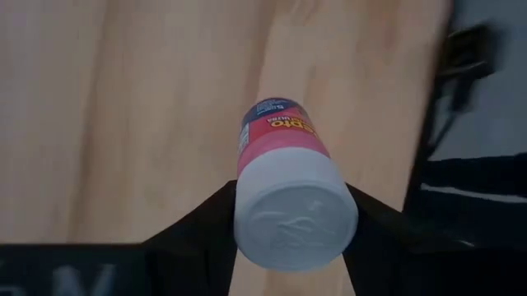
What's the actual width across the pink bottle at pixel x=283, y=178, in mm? Something like 35mm.
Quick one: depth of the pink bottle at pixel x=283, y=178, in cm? The pink bottle at pixel x=283, y=178 sits about 8cm away.
